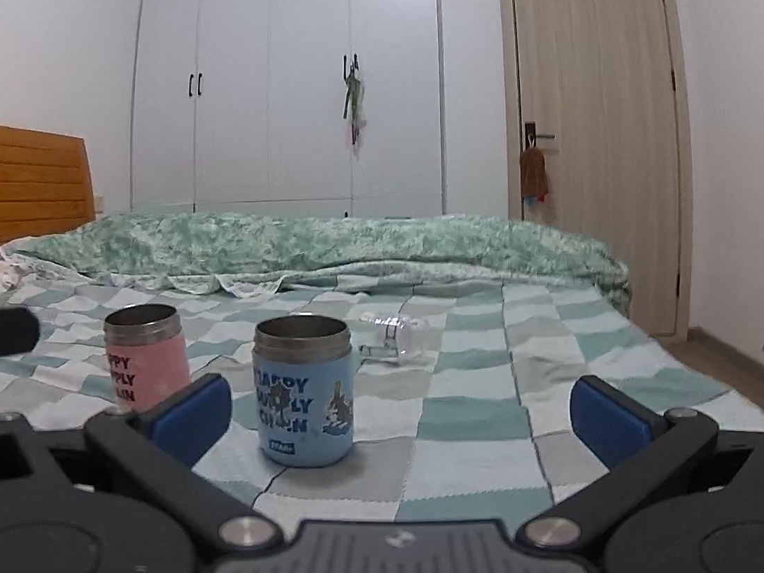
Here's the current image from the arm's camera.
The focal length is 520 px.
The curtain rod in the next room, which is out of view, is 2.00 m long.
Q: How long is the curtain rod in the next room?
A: 2.00 m
Q: Could you tell me the width of the blue cup at (303,390) in centimetres?
A: 7.9
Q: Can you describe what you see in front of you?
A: Between and beside my gripper's jaws I see a bed with a green, grey and white checked sheet, holding a pink container, a blue container and a clear one lying on its side, with white wardrobes and a wooden door behind.
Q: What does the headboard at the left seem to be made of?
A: It seems to be made of wood.
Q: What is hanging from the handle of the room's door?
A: A brown cloth
